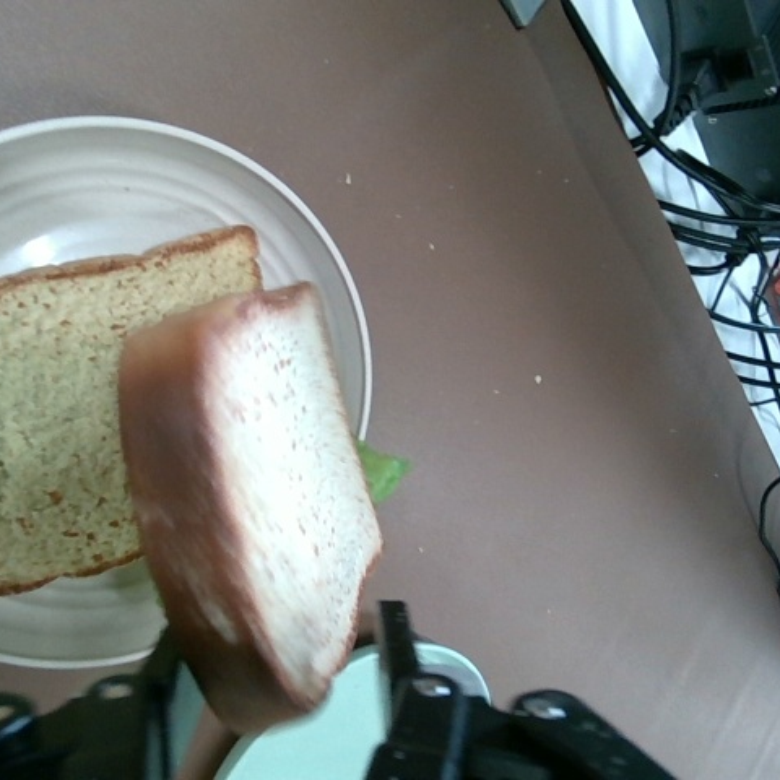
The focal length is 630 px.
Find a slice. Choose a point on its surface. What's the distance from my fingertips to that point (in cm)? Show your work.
Where the fingertips would meet: at (292, 635), depth ≈ 16.4 cm
Slice: at (259, 528), depth ≈ 13.4 cm
Forward = object depth - fingertip depth = 13.4 - 16.4 = -3.0 cm
Right of the fingertips ≈ -0.5 cm
Down from the fingertips ≈ -3.4 cm
Distance = √(forward² + right² + down²) = √((-3.0)² + (-0.5)² + (-3.4)²) = 4.6 cm
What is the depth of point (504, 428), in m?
0.383
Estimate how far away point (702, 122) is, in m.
0.431
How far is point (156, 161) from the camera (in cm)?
22.5
